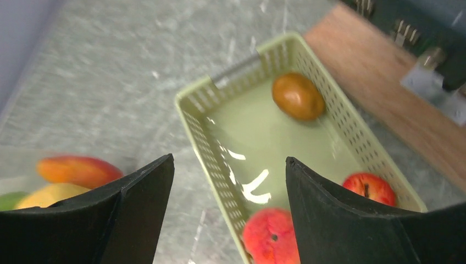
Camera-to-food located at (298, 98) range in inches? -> ~13.6 inches
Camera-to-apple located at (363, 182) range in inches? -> ~11.5 inches
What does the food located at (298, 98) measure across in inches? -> ~2.3 inches
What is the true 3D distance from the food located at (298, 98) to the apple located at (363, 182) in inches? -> ~5.5 inches
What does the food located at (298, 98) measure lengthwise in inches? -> ~3.3 inches
